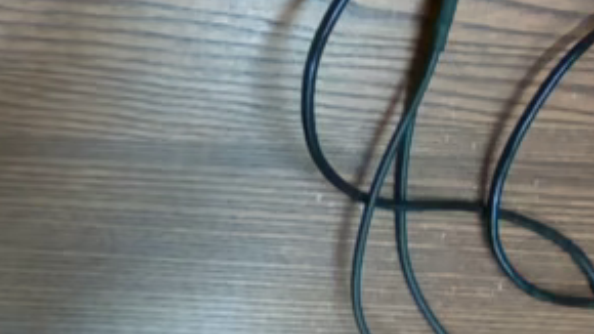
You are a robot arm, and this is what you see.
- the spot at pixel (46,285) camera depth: 28.4 centimetres.
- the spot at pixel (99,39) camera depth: 27.1 centimetres.
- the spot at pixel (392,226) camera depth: 31.7 centimetres.
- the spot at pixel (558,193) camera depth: 33.3 centimetres.
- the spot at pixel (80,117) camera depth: 27.5 centimetres.
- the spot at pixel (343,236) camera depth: 31.2 centimetres.
